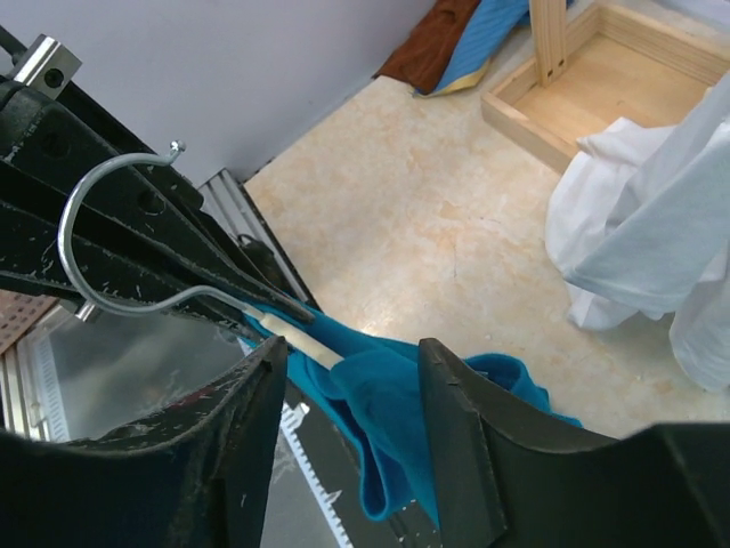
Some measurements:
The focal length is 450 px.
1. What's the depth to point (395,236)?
690 mm
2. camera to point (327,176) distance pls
784 mm
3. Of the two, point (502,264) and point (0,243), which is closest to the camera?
point (0,243)
